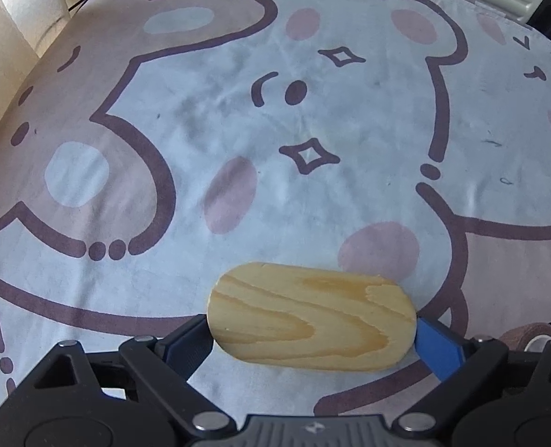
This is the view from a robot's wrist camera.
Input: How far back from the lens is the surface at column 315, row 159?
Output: 22.4 centimetres
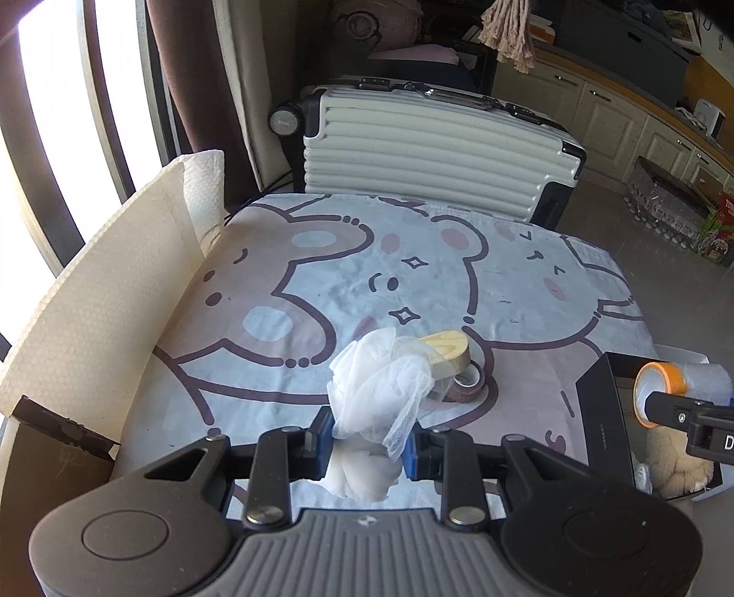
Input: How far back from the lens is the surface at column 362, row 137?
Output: 47.5 centimetres
